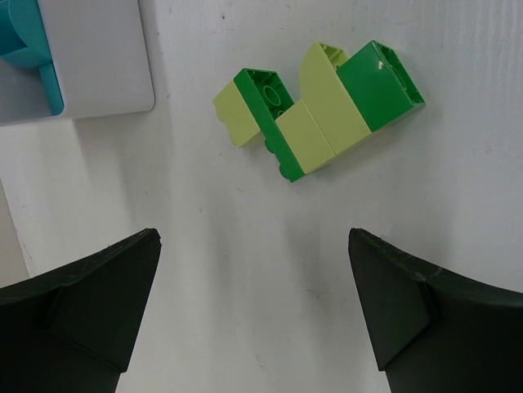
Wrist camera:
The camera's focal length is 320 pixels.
Prompt: From the camera's view, if the gripper moved a little leftward, would the space between it and the green brick at pixel [374, 78] get larger or smaller?
(A) smaller (B) larger
Response: B

Prompt: Suppose the image is mirrored so that its top and bottom trade places. Is the green brick at pixel [374, 78] then on the left or right side?
(A) left (B) right
Response: B

